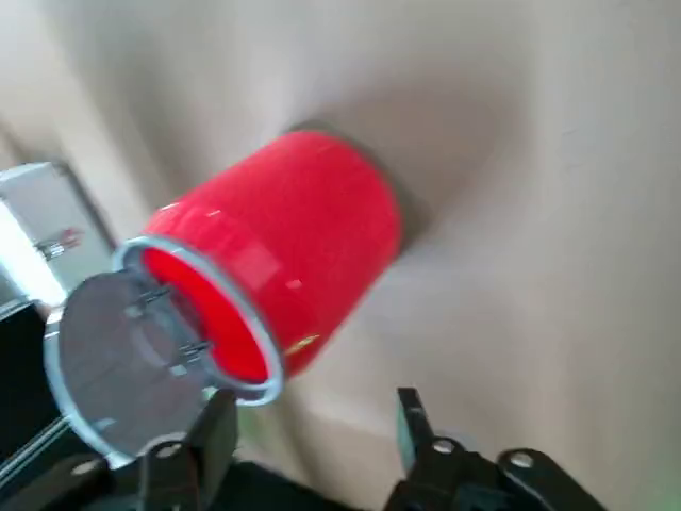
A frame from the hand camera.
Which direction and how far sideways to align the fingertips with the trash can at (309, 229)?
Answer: left by 16 millimetres
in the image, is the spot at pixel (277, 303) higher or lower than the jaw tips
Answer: higher
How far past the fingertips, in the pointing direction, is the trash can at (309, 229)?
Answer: approximately 155 millimetres
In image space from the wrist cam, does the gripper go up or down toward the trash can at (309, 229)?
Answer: up
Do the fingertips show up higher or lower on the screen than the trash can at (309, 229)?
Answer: lower
